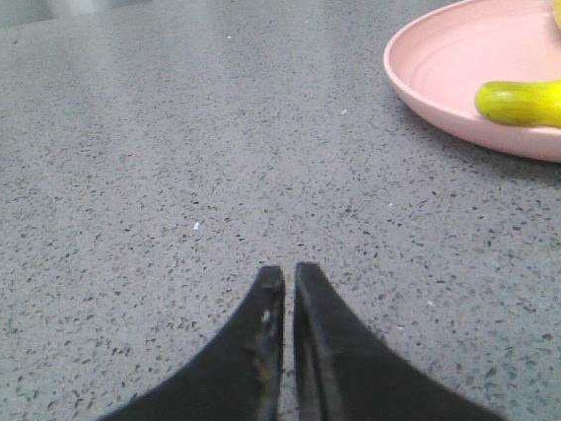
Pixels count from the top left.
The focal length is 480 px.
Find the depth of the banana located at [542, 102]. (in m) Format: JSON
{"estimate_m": 0.184}
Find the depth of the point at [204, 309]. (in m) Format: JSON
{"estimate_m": 0.183}
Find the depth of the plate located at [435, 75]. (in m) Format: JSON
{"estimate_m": 0.299}
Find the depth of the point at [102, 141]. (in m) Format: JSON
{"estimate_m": 0.311}
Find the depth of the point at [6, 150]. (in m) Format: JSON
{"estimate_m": 0.322}
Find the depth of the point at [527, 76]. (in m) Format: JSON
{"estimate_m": 0.288}
